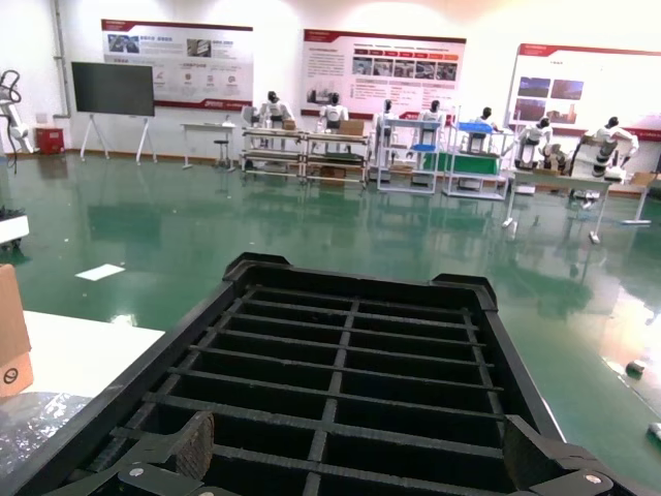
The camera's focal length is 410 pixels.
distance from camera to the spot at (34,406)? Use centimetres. approximately 48.4 cm
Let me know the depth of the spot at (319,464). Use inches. approximately 10.9 in
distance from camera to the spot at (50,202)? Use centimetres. approximately 429.5 cm
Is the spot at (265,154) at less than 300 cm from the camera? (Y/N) N
